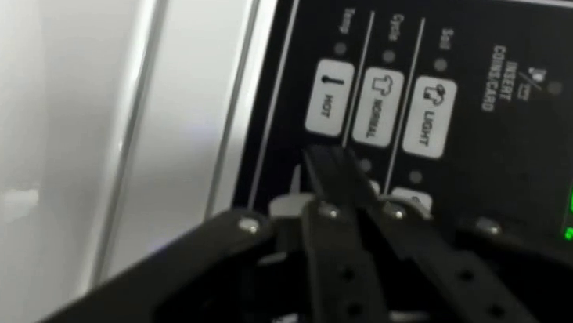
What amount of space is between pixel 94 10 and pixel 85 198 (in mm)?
69

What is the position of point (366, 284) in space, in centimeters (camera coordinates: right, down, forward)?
(1.3, 2.0, 9.8)

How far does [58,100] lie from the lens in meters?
0.208

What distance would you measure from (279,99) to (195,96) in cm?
3.0

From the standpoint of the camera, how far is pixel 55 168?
0.208 meters

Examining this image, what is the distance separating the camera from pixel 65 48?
208mm

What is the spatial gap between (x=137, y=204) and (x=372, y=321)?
0.410 ft

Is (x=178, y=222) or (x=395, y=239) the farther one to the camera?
(x=178, y=222)

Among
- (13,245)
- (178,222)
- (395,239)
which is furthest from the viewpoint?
(13,245)

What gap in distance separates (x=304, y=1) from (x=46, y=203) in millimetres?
120

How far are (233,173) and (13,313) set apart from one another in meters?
0.107

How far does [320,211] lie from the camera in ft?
0.424

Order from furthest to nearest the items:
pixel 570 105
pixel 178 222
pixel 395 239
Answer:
pixel 178 222 → pixel 570 105 → pixel 395 239

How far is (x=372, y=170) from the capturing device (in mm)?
173

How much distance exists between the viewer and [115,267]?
0.198m

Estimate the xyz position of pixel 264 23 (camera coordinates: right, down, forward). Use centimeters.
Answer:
(-0.7, -4.4, 18.3)

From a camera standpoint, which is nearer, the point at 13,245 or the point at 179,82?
the point at 179,82

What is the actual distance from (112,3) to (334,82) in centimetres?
8.8

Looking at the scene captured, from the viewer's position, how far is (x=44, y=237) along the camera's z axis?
0.209 metres

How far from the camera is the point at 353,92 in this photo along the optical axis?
0.573 feet

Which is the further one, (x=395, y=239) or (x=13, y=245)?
(x=13, y=245)

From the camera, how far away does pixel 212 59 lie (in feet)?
0.618

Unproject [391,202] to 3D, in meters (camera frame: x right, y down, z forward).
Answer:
(0.023, 0.009, 0.134)
